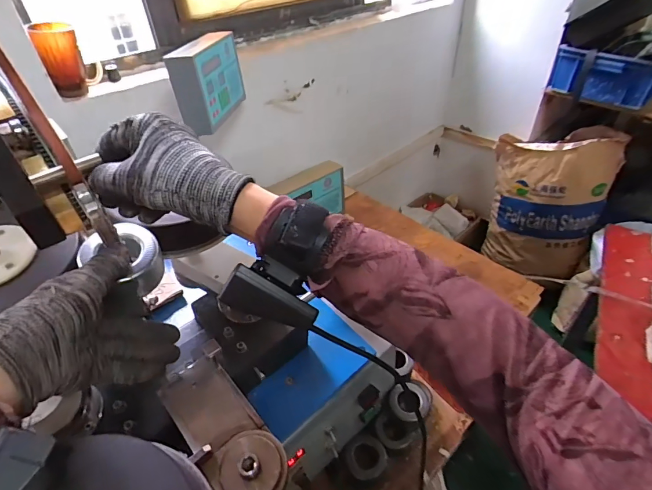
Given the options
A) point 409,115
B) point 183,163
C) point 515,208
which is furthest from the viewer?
point 409,115

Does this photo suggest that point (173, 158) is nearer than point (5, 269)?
Yes

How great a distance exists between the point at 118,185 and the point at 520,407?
300 millimetres

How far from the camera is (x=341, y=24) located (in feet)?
3.776

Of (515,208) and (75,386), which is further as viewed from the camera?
(515,208)

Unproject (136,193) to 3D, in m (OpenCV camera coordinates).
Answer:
(-0.133, -0.037, 0.267)

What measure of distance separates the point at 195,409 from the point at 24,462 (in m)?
0.177

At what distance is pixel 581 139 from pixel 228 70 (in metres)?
1.234

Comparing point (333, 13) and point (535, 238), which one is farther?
point (535, 238)

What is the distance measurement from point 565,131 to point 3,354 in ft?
5.993

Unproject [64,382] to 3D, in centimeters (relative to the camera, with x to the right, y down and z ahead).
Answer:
(-17.5, 9.2, 25.3)

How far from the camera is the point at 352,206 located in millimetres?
1142

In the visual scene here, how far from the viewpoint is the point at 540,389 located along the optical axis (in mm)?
221

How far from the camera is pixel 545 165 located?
4.118 feet

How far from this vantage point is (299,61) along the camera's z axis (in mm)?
1075

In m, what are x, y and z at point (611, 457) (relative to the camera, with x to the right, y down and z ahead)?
(0.144, 0.107, 0.191)

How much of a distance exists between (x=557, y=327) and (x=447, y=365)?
151.4 cm

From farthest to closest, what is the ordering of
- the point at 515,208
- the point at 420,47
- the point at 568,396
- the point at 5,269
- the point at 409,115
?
the point at 409,115 → the point at 420,47 → the point at 515,208 → the point at 5,269 → the point at 568,396

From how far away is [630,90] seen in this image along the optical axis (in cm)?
111.3

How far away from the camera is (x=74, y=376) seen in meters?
0.262

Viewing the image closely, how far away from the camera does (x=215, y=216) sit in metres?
0.267

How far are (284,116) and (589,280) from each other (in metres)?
1.189

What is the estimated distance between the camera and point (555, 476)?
8.07 inches
